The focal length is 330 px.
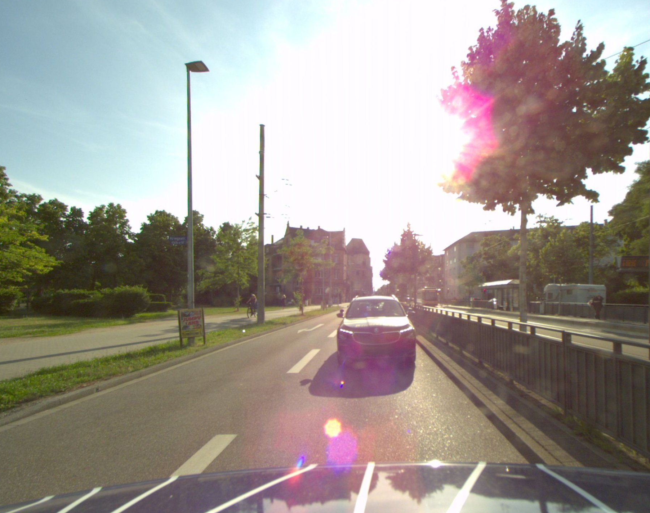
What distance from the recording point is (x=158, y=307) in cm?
3175

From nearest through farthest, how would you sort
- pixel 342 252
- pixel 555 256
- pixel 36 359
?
pixel 36 359 < pixel 555 256 < pixel 342 252

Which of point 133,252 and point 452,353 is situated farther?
point 133,252

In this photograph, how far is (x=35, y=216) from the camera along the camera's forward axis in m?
39.4

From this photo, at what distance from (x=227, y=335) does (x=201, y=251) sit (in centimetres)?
3771

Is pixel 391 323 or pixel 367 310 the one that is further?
pixel 367 310

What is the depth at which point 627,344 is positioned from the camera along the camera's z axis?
10216 millimetres

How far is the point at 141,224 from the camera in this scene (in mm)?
42415

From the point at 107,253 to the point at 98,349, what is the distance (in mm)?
35326

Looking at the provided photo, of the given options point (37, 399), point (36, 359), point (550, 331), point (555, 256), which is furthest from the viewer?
point (555, 256)

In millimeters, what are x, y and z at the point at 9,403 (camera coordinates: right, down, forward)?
(-4929, 2381, 5738)

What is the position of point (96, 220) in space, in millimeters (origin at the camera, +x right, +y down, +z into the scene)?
(-26298, -3746, 44005)

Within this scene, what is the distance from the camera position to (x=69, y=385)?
21.9 ft

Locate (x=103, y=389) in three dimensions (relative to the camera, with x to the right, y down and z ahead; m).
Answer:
(-4.01, 2.49, 6.43)

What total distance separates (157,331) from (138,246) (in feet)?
97.0

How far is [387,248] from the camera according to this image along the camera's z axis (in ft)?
77.3

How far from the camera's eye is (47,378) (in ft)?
23.4

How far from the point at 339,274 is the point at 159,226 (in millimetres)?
42233

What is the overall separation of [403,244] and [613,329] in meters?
13.1

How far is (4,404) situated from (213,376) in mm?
3049

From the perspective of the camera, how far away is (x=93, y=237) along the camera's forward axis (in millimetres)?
41461

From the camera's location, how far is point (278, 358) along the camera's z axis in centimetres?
900

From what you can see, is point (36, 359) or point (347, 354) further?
point (36, 359)
